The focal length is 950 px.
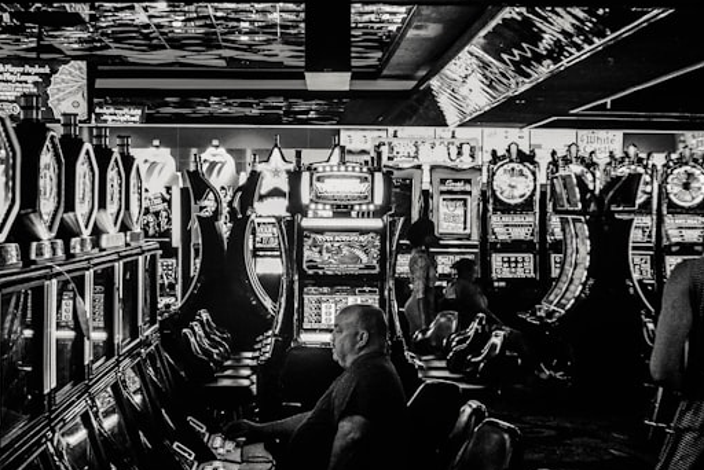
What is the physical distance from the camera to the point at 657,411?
7299 millimetres

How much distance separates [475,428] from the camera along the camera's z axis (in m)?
3.28

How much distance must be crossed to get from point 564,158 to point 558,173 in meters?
1.61

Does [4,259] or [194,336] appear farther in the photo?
[194,336]

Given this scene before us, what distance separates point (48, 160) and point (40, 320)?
0.58m

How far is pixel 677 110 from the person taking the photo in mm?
11627

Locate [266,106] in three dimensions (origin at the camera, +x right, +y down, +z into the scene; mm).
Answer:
(-1093, -1630, 12068)

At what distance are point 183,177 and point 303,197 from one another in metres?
2.93

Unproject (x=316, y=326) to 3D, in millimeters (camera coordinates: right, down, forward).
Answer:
(-251, 649, 6764)

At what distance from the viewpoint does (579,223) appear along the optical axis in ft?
32.2

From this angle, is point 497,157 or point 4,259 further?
point 497,157

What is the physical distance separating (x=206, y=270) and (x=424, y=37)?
2.80 meters

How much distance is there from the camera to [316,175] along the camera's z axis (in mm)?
6807

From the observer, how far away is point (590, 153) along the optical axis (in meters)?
13.8

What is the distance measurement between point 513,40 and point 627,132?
7.64 meters

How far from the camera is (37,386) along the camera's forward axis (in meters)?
2.75

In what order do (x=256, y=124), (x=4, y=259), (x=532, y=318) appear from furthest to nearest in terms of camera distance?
(x=256, y=124) > (x=532, y=318) > (x=4, y=259)

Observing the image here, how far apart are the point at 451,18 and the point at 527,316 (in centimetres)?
419

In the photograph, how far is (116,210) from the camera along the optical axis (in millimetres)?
4290

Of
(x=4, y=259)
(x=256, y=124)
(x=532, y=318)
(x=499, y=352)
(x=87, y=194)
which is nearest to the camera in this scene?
(x=4, y=259)

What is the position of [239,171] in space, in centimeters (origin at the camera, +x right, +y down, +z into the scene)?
(-165, -94, 1394)

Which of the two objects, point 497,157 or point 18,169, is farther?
point 497,157

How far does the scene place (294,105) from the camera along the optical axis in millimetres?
11965
